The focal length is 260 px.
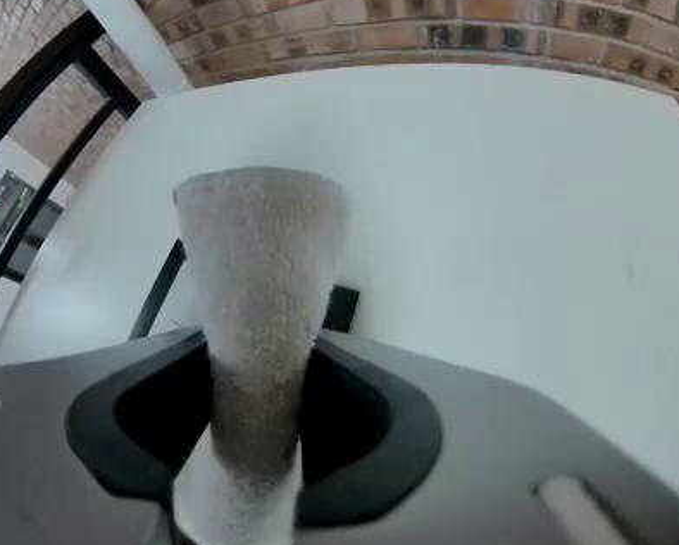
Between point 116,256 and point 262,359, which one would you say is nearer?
point 262,359

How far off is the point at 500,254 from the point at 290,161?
0.170 m

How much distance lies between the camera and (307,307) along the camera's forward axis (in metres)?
0.085

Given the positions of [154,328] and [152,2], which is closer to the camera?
[154,328]

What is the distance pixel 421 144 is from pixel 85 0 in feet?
2.202

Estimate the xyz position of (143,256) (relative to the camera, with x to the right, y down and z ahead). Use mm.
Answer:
(-180, -6, 199)

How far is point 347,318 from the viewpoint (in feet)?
0.504

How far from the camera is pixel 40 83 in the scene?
215 millimetres

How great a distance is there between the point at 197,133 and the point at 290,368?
29.6 centimetres

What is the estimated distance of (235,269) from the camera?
7.4 cm

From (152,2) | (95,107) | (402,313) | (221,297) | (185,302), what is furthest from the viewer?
(95,107)

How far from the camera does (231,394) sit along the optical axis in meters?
0.085

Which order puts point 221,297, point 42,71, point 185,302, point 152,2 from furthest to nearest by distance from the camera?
point 152,2 > point 42,71 > point 185,302 > point 221,297

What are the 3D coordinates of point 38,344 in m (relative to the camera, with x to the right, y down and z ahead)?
(-0.335, 0.118, 0.183)

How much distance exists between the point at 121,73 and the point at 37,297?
89.6 centimetres

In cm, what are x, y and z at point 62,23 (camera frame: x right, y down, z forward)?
(-93.1, -83.2, 27.2)

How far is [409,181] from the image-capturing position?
7.12 inches

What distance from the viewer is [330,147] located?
203 millimetres

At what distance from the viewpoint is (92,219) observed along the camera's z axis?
9.20 inches

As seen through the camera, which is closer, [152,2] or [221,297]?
[221,297]

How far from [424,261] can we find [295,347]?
4.13 inches

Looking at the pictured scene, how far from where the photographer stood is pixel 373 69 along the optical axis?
0.229 m

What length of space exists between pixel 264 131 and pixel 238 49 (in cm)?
48.2
